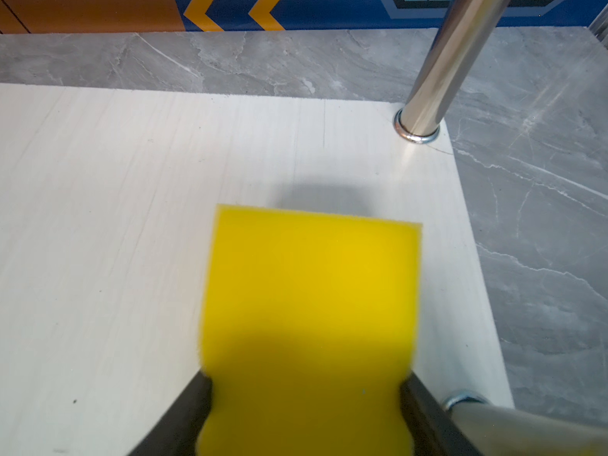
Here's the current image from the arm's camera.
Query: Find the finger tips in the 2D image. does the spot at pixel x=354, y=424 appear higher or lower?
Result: In the 2D image, the spot at pixel x=354, y=424 appears lower than the finger tips.
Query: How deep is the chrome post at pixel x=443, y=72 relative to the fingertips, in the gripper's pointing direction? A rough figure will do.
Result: 4 inches in the pointing direction.
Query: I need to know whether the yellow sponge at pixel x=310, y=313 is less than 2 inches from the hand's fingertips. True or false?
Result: True.
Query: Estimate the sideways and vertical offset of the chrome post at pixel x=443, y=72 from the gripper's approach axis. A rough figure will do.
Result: To center the chrome post at pixel x=443, y=72 on the tool axis, the gripper moves 3 inches to the right and 4 inches up.
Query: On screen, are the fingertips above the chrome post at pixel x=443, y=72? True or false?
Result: False.
